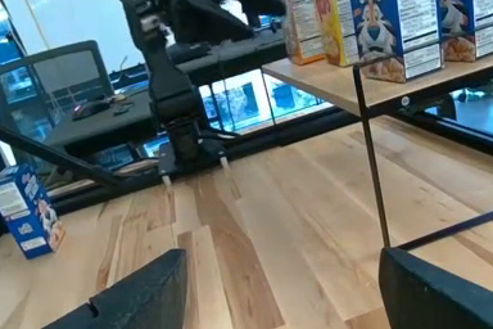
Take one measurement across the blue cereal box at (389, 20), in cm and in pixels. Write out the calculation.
Physical size ≈ 7.5 cm
Edges: (355, 23), (436, 16)
Size in the image = √((436 - 355)² + (23 - 16)²) = 81 px
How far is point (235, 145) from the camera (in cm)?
78.7
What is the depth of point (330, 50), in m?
0.528
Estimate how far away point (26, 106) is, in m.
1.670
